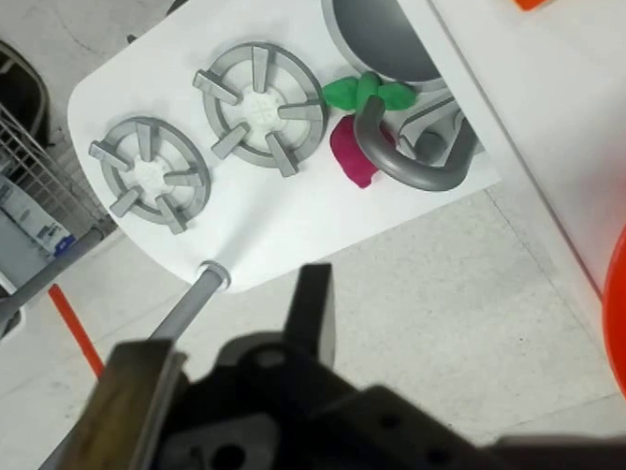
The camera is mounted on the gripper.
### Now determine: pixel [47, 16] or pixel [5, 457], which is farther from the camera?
pixel [5, 457]

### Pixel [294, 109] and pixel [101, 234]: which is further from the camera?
pixel [101, 234]

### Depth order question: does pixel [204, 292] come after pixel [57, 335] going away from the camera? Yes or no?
No

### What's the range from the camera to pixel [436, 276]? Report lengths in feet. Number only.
4.3

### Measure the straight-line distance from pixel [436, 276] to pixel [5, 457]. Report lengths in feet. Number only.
5.2

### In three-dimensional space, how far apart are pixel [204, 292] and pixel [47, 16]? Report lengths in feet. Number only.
2.6

